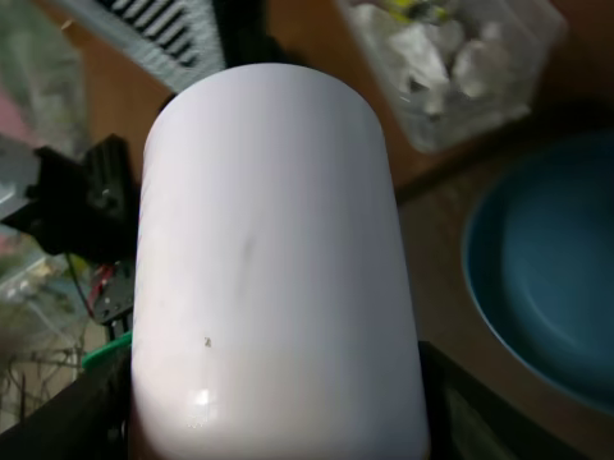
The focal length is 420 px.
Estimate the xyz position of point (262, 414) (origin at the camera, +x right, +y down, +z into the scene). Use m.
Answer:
(-0.007, 0.028, 0.063)

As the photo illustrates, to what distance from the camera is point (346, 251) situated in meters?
0.08

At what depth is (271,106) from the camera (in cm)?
9.0

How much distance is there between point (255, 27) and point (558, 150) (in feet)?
0.91

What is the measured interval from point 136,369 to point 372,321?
0.150 ft

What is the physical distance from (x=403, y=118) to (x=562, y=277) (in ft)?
0.66

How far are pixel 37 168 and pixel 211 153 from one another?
390mm

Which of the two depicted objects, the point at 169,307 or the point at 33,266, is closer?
the point at 169,307

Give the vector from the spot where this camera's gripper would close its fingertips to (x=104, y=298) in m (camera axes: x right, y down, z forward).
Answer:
(-0.225, 0.045, 0.366)

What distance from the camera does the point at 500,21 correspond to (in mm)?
407

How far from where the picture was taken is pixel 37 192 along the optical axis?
14.70 inches

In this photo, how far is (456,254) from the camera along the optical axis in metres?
0.38

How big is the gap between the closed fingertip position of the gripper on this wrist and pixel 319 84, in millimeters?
70

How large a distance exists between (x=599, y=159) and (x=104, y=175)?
0.56m

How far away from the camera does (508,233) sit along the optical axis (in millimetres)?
363

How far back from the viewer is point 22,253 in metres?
1.24

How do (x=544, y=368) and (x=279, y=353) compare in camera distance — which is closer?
(x=279, y=353)

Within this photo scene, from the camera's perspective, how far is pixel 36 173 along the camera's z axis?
0.38 metres

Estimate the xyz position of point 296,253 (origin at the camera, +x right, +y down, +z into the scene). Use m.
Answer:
(-0.002, 0.004, 0.074)

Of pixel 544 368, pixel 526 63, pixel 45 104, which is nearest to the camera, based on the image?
pixel 544 368

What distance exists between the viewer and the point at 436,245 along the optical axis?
387mm

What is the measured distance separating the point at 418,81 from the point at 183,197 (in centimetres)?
41.5

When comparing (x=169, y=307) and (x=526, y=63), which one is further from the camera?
(x=526, y=63)

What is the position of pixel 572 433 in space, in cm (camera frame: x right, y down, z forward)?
(17.9, 13.9, 30.2)

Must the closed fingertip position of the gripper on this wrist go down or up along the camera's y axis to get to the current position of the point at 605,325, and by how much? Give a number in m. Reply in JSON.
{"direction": "down", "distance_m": 0.034}

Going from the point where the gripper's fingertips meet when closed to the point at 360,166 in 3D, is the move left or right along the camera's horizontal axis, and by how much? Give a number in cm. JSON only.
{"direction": "right", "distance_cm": 2.2}

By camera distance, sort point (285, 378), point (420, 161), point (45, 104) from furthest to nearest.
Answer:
point (45, 104), point (420, 161), point (285, 378)
